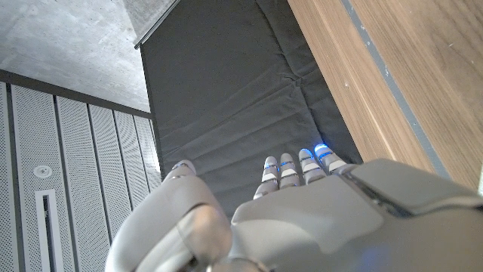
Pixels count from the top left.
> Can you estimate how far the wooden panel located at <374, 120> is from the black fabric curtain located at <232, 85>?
Approximately 0.572 m
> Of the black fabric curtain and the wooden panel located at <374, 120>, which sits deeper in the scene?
The black fabric curtain
